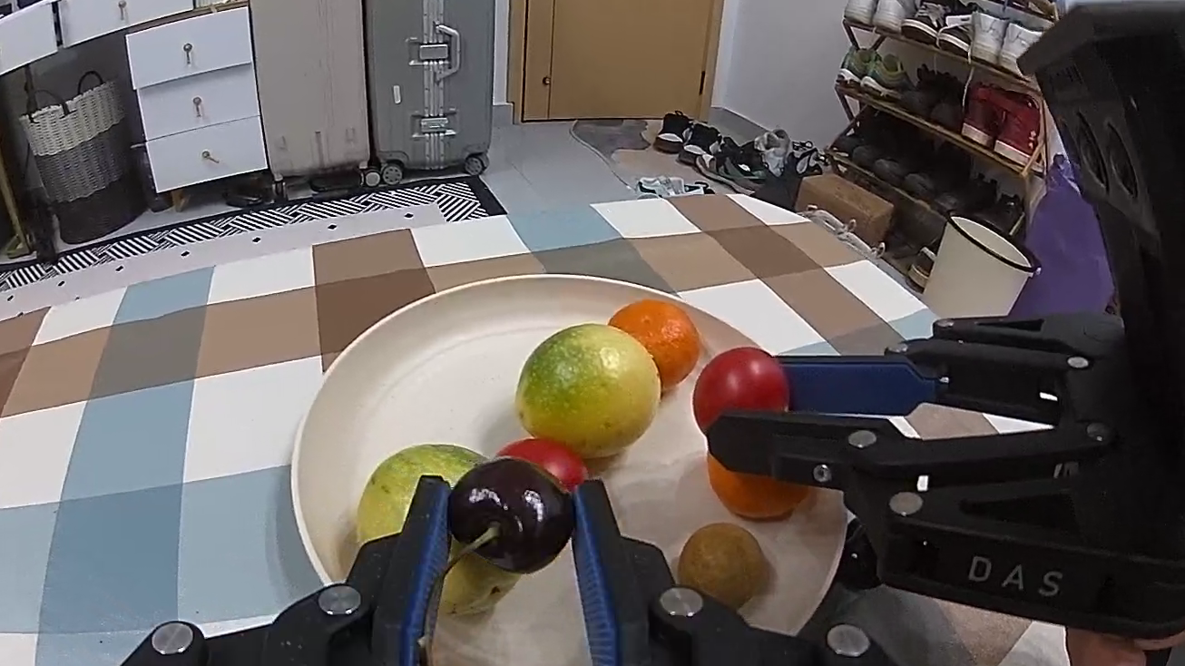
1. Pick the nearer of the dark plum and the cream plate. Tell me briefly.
Closer: the dark plum
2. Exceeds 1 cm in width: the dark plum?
Yes.
